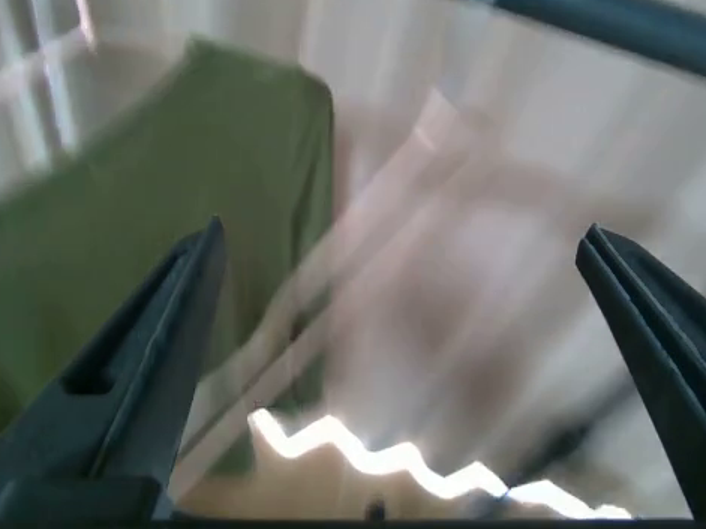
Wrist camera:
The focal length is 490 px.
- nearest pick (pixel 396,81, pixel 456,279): pixel 396,81
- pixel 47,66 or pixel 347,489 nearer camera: pixel 47,66
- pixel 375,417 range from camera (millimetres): 1178
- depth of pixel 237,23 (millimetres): 510
